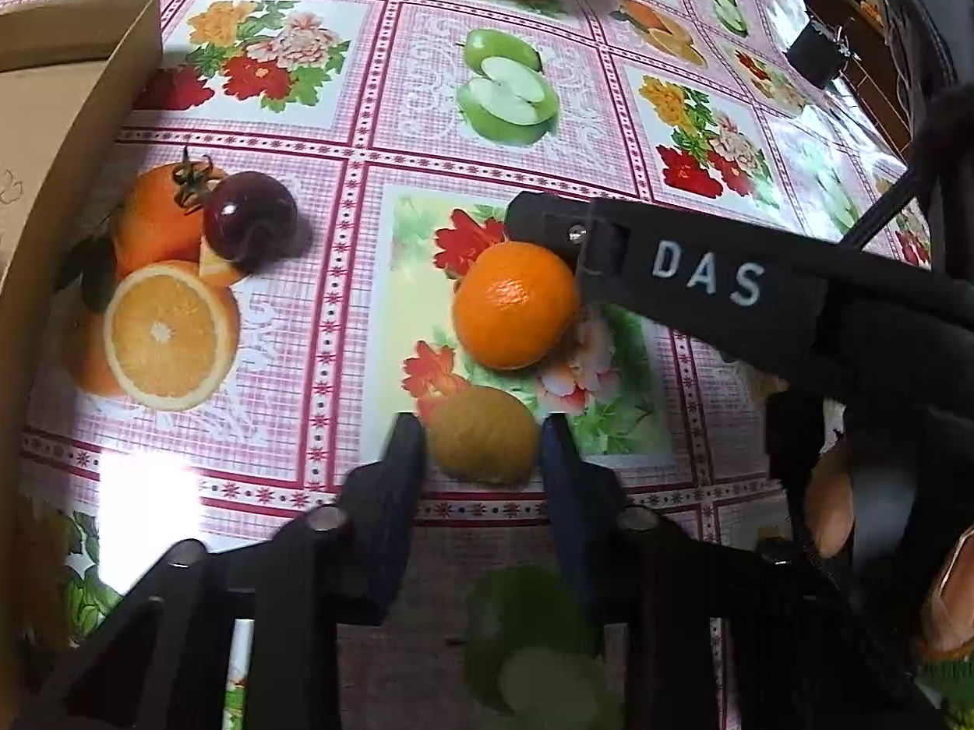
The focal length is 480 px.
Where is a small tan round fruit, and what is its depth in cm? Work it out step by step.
Location: (480, 434)
Edge pixels: (477, 481), (487, 387)
Span in the image = sqrt((487 - 477)^2 + (481 - 387)^2) = 95 px
Actual span ≈ 2.5 cm
Depth = focal length * actual span / span in the image = 480 * 2.5 / 95 = 12.6 cm
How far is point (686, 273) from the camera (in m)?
0.06
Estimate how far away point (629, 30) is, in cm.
27.5
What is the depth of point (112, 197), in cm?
13.2
